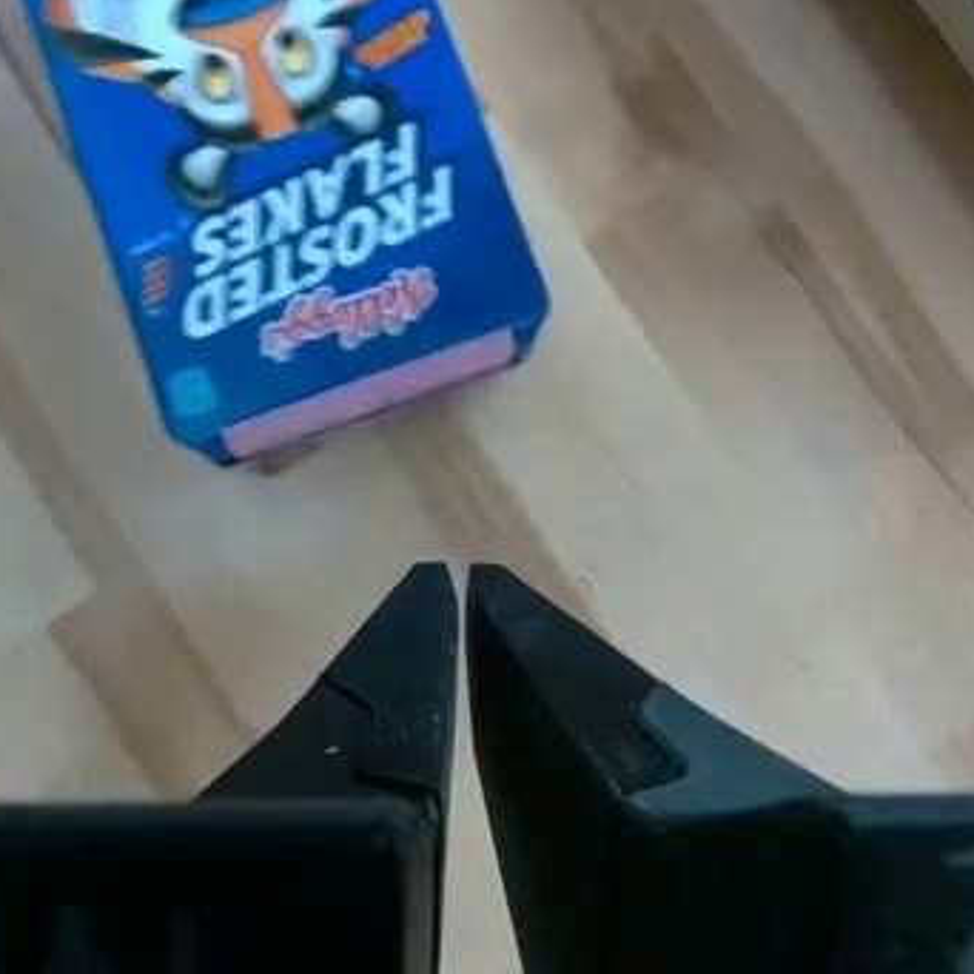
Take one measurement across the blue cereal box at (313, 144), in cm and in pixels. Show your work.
Actual size ≈ 7.0 cm
Edges: (101, 216), (471, 92)
Apparent size = √((471 - 101)² + (216 - 92)²) = 390 px
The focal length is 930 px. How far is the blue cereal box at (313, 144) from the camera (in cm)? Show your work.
Distance from the camera = focal length · actual size / apparent size = 930 · 7.0 / 390 = 16.7 cm
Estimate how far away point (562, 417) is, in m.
0.20
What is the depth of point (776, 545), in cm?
20.1
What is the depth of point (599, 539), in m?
0.20
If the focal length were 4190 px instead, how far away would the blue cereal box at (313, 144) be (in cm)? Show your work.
Distance from the camera = focal length · actual size / apparent size = 4190 · 7.0 / 390 = 75.2 cm
